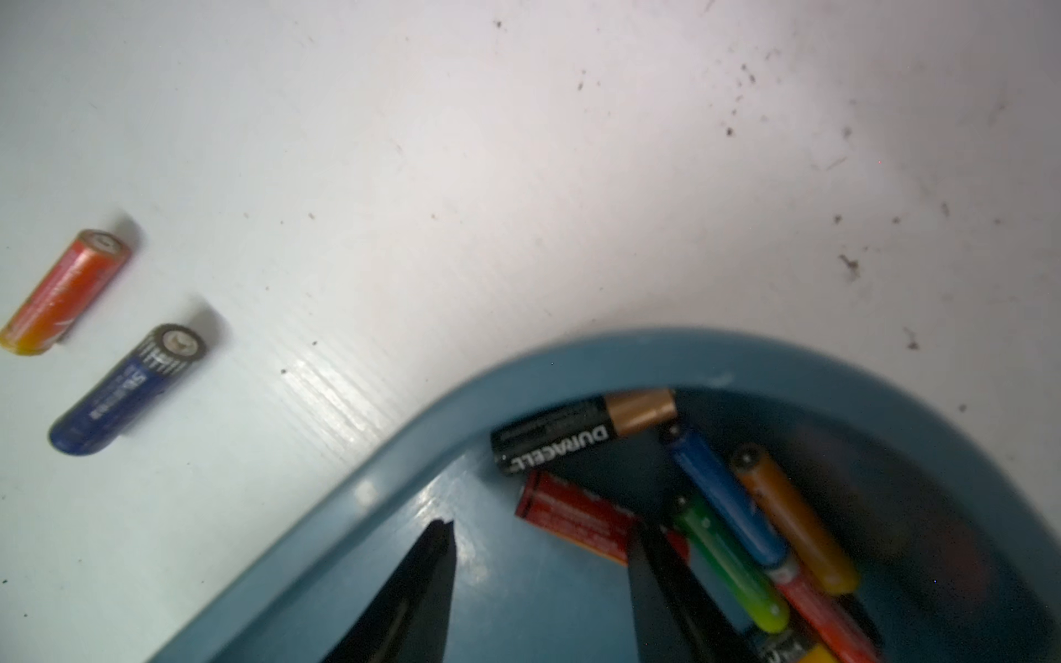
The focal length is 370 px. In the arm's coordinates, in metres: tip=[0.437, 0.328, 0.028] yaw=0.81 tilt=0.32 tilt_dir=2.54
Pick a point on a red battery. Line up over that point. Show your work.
Red battery: at (573, 514)
Where the gripper would land: (534, 522)
Gap right in the picture ≈ 0.011 m
Gap up in the picture ≈ 0.002 m
Picture right, in the arm's axes = (cos(yaw), sin(yaw)) = (cos(0.81), sin(0.81)) = (0.689, 0.724)
Picture up, in the arm's axes = (-sin(yaw), cos(yaw)) = (-0.724, 0.689)
Move = gap right × picture right + gap up × picture up = 0.011 × (0.689, 0.724) + 0.002 × (-0.724, 0.689) = (0.006, 0.009) m
Goal = tip + move = (0.437, 0.328) + (0.006, 0.009) = (0.443, 0.337) m
Distance to move = √(0.006² + 0.009²) = 0.011 m
Lined up to begin with (within 0.02 m)? 0.011 < 0.02, so yes
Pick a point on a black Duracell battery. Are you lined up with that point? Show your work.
Black Duracell battery: at (581, 436)
Where the gripper would land: (534, 522)
Gap right in the picture ≈ 0.012 m
Gap up in the picture ≈ 0.025 m
Picture right, in the arm's axes = (cos(yaw), sin(yaw)) = (cos(0.81), sin(0.81)) = (0.689, 0.724)
Picture up, in the arm's axes = (-sin(yaw), cos(yaw)) = (-0.724, 0.689)
Move = gap right × picture right + gap up × picture up = 0.012 × (0.689, 0.724) + 0.025 × (-0.724, 0.689) = (-0.010, 0.026) m
Goal = tip + move = (0.437, 0.328) + (-0.010, 0.026) = (0.427, 0.354) m
Distance to move = √((-0.010)² + 0.026²) = 0.028 m
Lined up (within 0.02 m)? 0.028 ≥ 0.02, so no
